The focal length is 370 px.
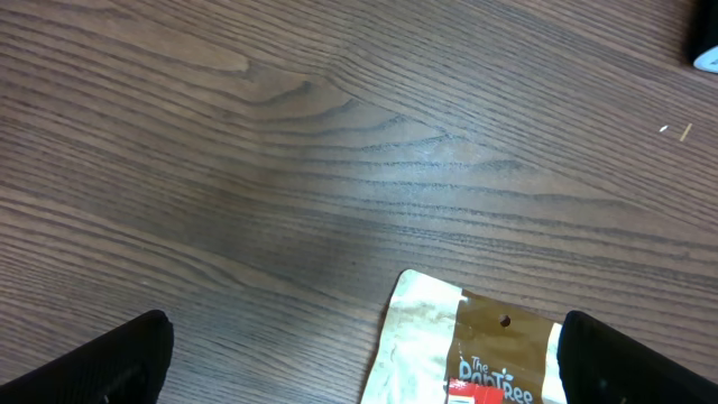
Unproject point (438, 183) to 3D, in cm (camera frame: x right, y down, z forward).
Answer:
(5.1, -1.3, 23.9)

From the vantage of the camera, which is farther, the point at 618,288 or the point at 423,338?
the point at 618,288

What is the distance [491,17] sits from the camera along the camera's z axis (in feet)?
0.765

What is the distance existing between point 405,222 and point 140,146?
0.566ft

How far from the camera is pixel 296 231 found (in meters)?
0.234

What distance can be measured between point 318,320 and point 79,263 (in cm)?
15.4

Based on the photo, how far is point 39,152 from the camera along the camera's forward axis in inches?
8.60

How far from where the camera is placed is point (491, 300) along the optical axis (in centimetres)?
24.8

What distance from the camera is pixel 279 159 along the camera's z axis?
230mm

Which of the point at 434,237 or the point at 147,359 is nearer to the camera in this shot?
the point at 147,359

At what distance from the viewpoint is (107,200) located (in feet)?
0.734

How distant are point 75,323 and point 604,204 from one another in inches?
14.06

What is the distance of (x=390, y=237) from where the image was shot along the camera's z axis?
0.786 feet

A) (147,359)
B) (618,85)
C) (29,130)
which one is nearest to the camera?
(147,359)

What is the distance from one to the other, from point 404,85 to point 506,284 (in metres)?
0.150

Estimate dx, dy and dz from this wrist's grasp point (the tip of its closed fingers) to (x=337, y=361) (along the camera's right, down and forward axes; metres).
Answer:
(-0.015, 0.073, 0.148)

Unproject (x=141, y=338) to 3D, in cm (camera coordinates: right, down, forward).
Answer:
(-4.9, 3.1, 8.2)

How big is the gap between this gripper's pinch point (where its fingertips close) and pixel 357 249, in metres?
0.143

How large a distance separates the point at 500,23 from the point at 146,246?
0.267m

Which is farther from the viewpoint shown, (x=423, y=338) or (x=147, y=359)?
(x=423, y=338)

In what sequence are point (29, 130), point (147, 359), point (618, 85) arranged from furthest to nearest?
point (618, 85), point (29, 130), point (147, 359)

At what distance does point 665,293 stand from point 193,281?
32.7 centimetres

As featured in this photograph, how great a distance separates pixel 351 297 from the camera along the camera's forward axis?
0.241 metres

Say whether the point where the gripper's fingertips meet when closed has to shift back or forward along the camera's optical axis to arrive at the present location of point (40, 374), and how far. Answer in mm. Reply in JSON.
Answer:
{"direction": "back", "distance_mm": 33}

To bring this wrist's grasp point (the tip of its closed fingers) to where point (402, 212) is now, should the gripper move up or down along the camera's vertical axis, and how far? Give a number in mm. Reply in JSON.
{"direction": "up", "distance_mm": 27}

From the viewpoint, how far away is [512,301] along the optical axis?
25.0 centimetres

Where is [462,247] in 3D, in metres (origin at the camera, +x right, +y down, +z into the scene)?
(0.068, 0.030, 0.244)
